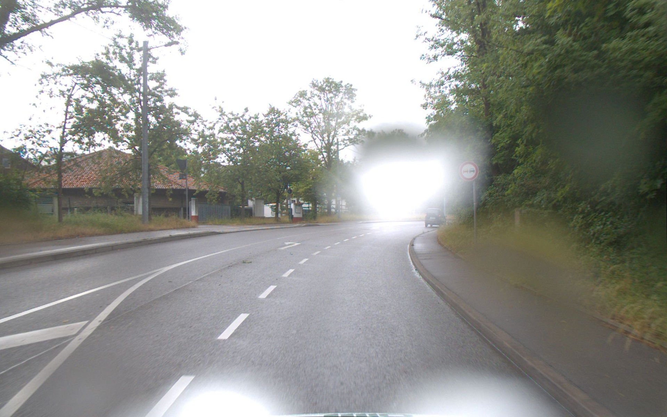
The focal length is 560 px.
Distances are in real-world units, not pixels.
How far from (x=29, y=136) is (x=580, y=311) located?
855 inches

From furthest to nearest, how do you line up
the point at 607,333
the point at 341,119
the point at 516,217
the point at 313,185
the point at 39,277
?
the point at 341,119 → the point at 313,185 → the point at 516,217 → the point at 39,277 → the point at 607,333

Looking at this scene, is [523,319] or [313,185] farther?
[313,185]

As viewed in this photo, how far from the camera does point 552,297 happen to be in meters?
8.66

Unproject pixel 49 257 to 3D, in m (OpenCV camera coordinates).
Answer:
(-6.98, 1.21, 13.54)

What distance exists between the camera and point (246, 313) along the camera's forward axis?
810cm

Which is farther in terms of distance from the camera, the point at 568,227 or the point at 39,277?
the point at 568,227

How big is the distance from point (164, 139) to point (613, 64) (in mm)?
25140

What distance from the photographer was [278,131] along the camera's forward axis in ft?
161

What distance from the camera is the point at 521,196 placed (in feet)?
57.4

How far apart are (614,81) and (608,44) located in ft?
2.24

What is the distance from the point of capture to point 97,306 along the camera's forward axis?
823cm

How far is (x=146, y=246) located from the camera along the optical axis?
18605 mm

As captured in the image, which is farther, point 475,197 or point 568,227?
point 475,197

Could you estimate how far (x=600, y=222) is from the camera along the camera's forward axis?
11.2 metres

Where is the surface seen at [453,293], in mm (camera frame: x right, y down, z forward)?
(1986, 1470, 9762)

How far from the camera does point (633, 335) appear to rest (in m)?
6.11

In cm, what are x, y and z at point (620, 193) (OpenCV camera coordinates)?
(451, -18, 898)

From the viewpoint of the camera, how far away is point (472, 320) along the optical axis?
7950 millimetres

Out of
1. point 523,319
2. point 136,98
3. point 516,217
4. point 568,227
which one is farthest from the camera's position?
point 136,98

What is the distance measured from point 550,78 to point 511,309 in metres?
3.64

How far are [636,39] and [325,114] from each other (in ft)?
189

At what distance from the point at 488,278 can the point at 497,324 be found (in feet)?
14.5
